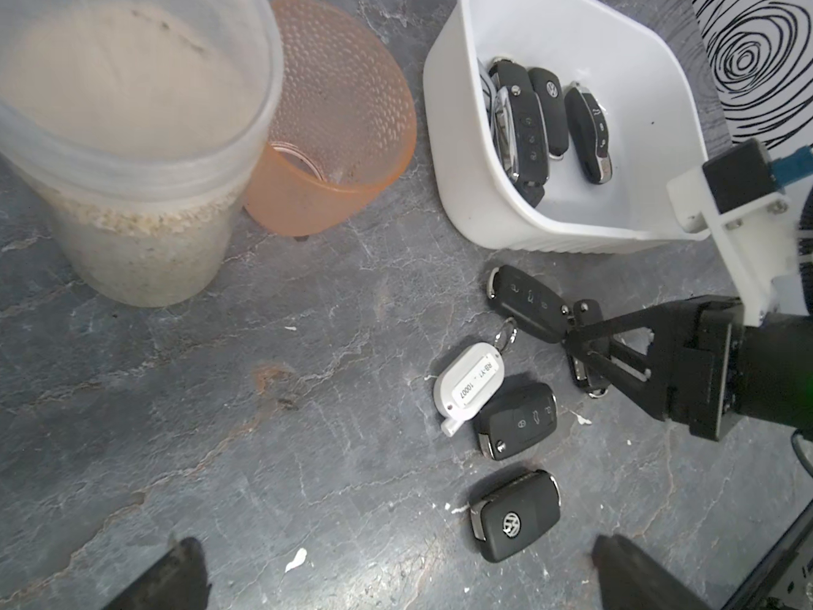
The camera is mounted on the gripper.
### You're trying to reach the orange cup at column 340, row 144. Move left or right?
Left.

### How much does the wrist need to advance for the fingertips to be even with the white storage box at column 521, row 17?
11.4 in.

### quick check: the black badge key at column 516, row 512 left or right of the tool tip
Right.

### How far is the white storage box at column 521, row 17 displaced sideways from the gripper fingers?
3.4 in right.

### At what distance from the camera does the orange cup at column 340, row 144 appear?
8.4 in.

